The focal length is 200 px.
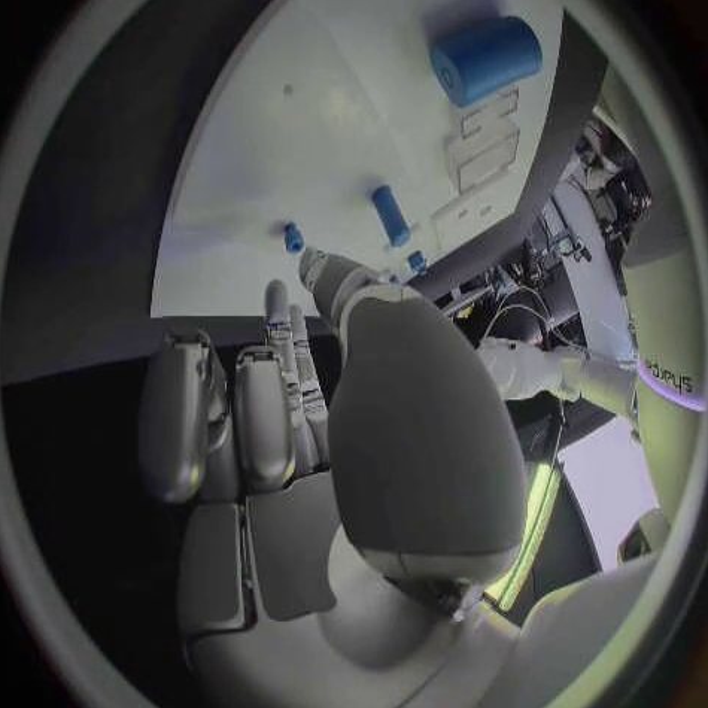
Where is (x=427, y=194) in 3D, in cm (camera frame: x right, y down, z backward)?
(7.5, -12.9, -17.0)

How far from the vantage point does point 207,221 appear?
96mm

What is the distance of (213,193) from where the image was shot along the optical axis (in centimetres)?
8.4

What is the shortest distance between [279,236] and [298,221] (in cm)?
1.9

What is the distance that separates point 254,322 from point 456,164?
28.3cm

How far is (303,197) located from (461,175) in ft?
0.43

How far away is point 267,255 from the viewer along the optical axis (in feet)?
0.51

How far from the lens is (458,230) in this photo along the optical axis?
257 mm

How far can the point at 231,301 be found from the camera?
0.619 ft

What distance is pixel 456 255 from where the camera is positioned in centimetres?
37.4

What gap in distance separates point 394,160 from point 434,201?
0.09 metres

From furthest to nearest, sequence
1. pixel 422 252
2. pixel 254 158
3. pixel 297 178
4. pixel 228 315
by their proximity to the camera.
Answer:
pixel 422 252 > pixel 228 315 > pixel 297 178 > pixel 254 158

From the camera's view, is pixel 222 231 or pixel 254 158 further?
pixel 222 231

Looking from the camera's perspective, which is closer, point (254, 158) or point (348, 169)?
point (254, 158)

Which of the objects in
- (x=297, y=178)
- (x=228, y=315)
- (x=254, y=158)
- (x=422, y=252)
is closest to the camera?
(x=254, y=158)

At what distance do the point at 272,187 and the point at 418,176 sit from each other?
0.12 meters

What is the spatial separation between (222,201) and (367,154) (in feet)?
0.32

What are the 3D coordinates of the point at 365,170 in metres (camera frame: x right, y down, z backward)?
(0.009, -0.107, -0.122)

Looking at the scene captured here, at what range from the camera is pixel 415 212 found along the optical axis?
19.0cm

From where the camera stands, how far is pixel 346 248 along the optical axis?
0.667 ft

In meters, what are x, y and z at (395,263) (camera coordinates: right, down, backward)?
(0.062, -0.108, -0.280)

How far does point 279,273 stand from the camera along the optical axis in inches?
7.42
